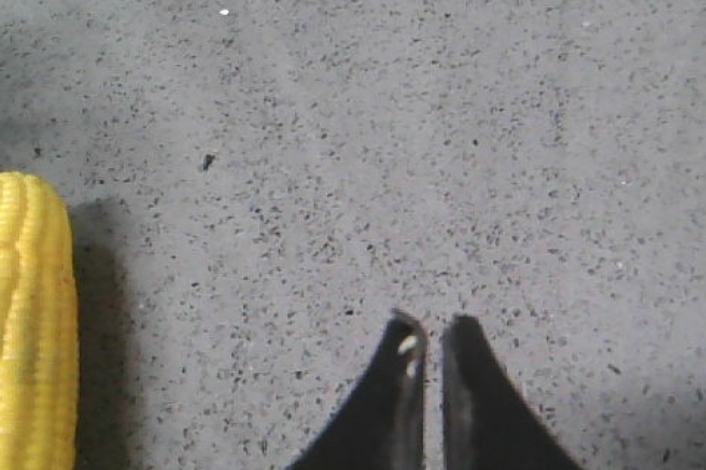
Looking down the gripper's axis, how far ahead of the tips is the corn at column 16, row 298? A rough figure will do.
9cm.

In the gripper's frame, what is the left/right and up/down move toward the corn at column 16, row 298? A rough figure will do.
The alignment correction needed for the corn at column 16, row 298 in the gripper's frame is 12cm to the left and 4cm down.

